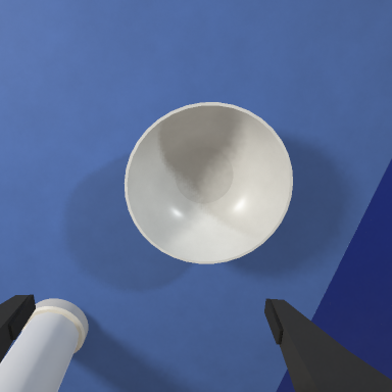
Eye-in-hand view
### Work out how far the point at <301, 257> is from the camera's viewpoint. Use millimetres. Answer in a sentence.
From where the picture was taken, the point at <301, 257> is about 421 millimetres away.

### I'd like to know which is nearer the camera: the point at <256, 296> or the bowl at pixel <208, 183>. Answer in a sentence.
Of the point at <256, 296> and the bowl at pixel <208, 183>, the shallower in depth is the bowl at pixel <208, 183>.

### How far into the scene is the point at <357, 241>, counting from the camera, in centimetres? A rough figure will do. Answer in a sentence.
Looking through the camera, the point at <357, 241> is about 111 centimetres away.

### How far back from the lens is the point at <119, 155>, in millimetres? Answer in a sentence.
From where the picture was taken, the point at <119, 155> is about 367 millimetres away.

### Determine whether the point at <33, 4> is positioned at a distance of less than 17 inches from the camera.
yes

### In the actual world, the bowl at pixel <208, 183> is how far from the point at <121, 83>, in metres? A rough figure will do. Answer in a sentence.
In the real scene, the bowl at pixel <208, 183> and the point at <121, 83> are separated by 0.16 metres, point to point.

